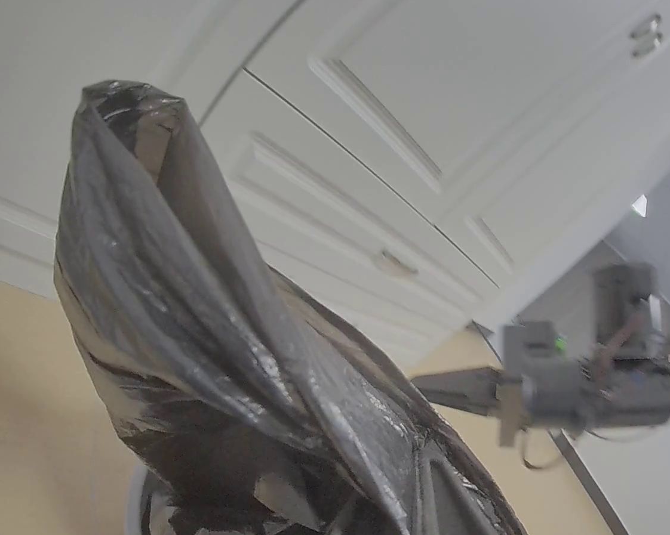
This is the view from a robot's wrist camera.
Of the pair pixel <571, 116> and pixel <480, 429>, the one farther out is pixel <480, 429>.
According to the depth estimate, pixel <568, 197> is 606 millimeters from the camera.
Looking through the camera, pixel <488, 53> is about 354 millimeters away.
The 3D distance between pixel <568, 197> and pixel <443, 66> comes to 493 millimeters.
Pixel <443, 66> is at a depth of 362 millimeters.
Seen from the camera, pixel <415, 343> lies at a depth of 843 millimeters.
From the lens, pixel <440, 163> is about 471 millimeters away.
